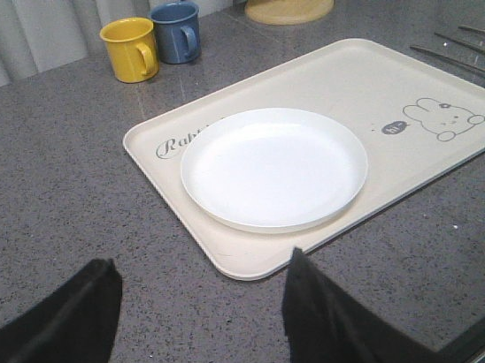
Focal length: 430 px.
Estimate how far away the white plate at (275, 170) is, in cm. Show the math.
Real size ≈ 18.1 cm
Edges: (180, 170), (366, 170)
Size in the image = 366 - 180 = 186 px
Depth = focal length * real size / size in the image = 430 * 18.1 / 186 = 41.8 cm
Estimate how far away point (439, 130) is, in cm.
46.0
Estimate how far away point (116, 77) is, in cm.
64.5
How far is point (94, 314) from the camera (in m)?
0.099
